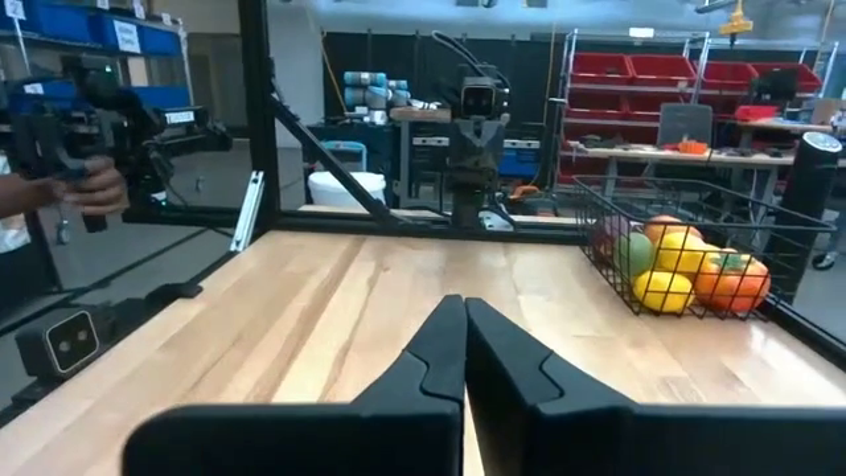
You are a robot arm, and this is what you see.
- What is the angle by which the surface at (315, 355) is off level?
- Around 0°
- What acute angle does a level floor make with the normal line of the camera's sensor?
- Around 18°
